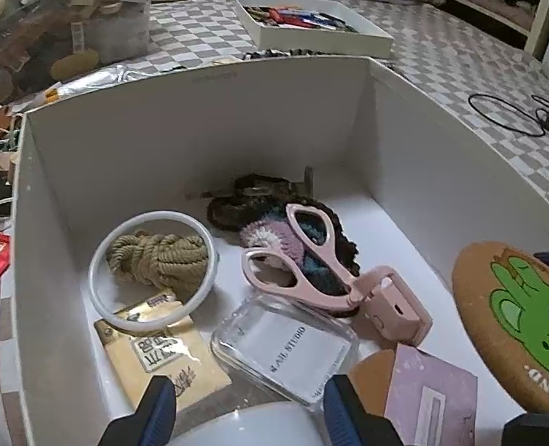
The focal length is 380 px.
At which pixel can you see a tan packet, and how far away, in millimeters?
(161, 354), 184 millimeters

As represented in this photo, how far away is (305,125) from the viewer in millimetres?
305

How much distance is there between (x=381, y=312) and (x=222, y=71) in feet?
0.626

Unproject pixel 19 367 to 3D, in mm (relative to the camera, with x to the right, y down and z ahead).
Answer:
(-76, 40, 87)

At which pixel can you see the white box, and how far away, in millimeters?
(29, 298), 120 millimeters

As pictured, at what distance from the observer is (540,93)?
2.542 feet

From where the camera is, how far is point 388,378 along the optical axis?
7.66 inches

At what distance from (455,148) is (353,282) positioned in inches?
4.66

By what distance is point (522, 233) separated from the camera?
199 mm

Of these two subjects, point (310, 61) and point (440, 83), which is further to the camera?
point (440, 83)

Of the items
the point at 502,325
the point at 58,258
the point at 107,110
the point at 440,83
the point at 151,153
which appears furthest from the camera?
the point at 440,83

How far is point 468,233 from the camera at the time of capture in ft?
0.796

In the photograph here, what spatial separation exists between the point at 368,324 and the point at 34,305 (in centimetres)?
19.5

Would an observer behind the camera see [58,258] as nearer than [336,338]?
Yes

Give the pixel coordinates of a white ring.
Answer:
(152, 271)

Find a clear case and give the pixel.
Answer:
[287, 348]

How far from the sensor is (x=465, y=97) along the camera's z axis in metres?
0.605

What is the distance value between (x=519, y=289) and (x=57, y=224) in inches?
10.10

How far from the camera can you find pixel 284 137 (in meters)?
0.304

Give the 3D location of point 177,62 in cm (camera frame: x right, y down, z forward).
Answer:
(-15.4, -27.4, 57.9)

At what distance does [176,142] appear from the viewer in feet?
0.860
